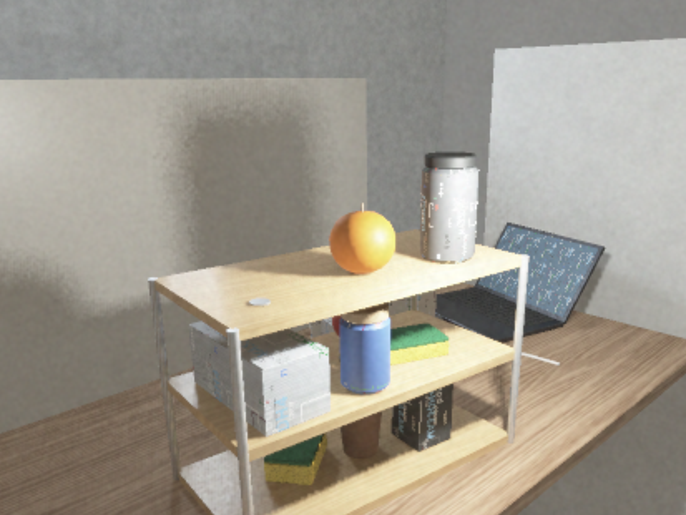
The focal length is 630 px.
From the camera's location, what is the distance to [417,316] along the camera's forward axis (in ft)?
3.355

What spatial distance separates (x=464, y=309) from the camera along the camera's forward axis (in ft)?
4.768

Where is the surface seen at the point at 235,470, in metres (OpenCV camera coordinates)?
(-0.148, 0.293, 0.843)

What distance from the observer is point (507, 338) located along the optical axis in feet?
4.231

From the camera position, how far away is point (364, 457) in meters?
0.865

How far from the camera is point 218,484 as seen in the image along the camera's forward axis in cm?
81.5

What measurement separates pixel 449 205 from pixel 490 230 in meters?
1.061

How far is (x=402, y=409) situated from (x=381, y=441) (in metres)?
0.062

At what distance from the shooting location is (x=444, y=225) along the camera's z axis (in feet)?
2.624

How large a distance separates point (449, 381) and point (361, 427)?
0.457 feet

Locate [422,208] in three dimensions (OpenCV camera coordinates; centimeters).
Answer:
(10.4, -6.2, 82.1)

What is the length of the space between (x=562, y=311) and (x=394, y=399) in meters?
0.753

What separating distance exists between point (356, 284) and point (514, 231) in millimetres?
957

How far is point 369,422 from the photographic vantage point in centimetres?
84.6

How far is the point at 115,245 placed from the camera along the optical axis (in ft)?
4.604

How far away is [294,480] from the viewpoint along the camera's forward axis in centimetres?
80.8

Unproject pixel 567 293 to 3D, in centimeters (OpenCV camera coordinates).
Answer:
(50.0, 8.1, 138.9)
